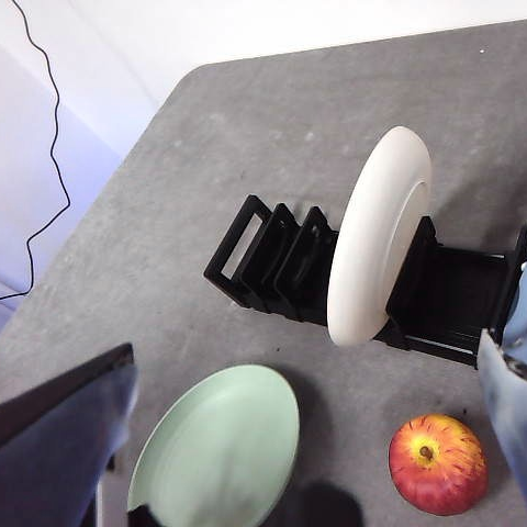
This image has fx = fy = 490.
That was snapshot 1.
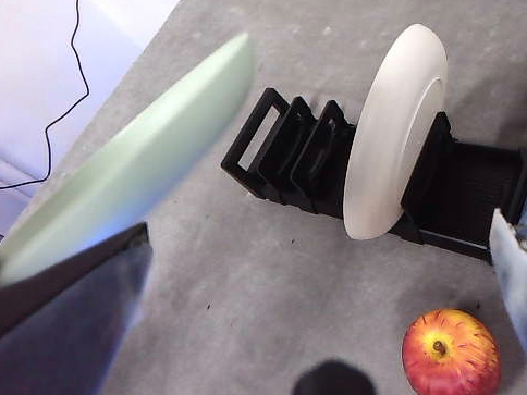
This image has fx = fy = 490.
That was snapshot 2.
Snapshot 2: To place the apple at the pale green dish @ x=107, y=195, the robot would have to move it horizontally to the left in the image.
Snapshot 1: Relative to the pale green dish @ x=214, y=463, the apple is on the right in the image.
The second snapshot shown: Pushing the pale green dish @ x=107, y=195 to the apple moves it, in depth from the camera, farther
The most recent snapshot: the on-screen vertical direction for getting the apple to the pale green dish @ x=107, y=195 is up
